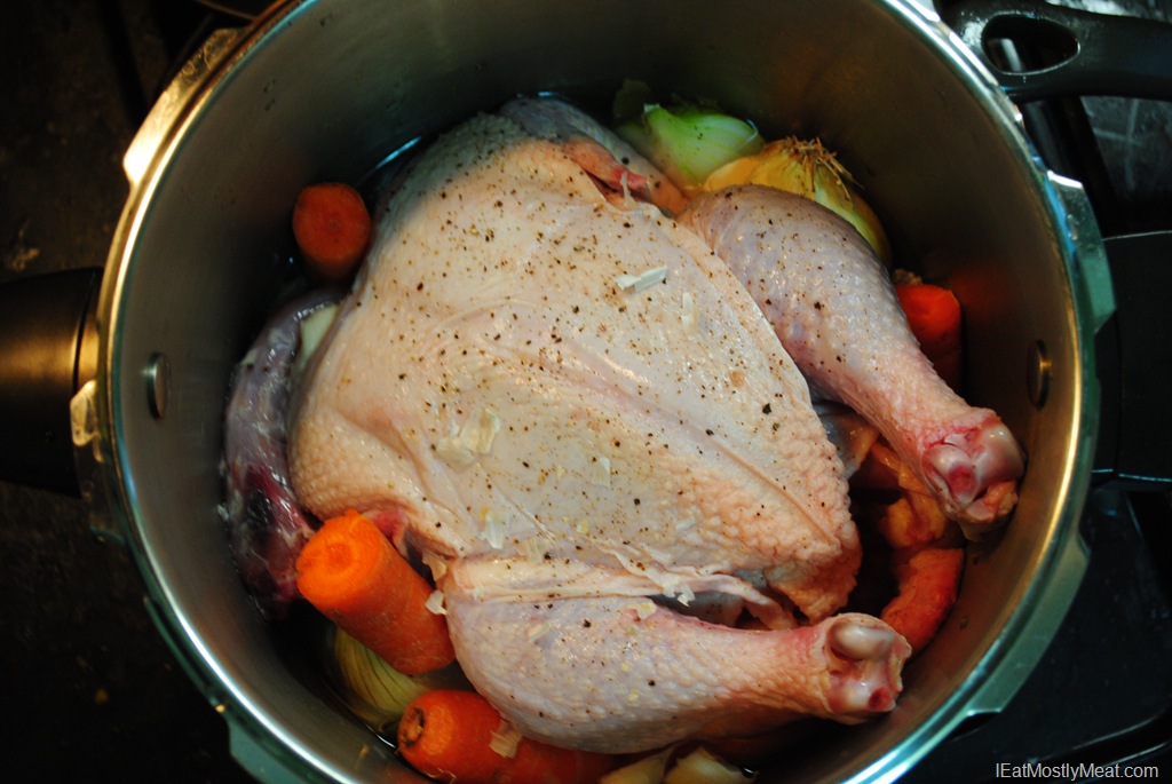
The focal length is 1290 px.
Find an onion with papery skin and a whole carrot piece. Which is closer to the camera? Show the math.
Onion with papery skin: at (807, 183), depth ≈ 38.4 cm
Whole carrot piece: at (373, 594), depth ≈ 32.7 cm
Depths: 32.7 < 38.4
Closer to the camera: whole carrot piece
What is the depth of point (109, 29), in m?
0.440
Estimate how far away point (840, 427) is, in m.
0.348
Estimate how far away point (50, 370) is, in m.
0.331
